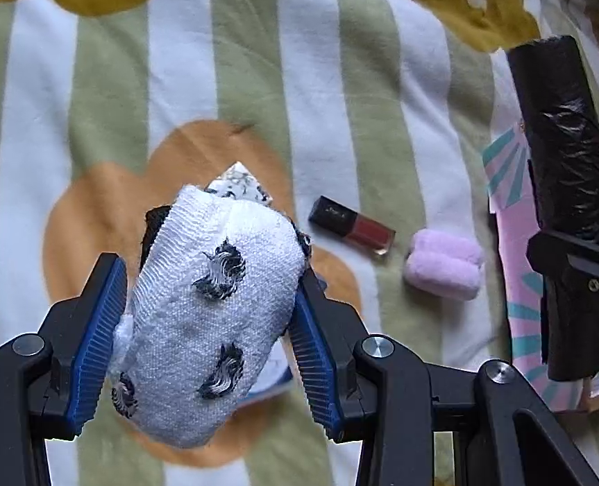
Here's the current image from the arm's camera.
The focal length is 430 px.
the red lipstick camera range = 15.7 inches.
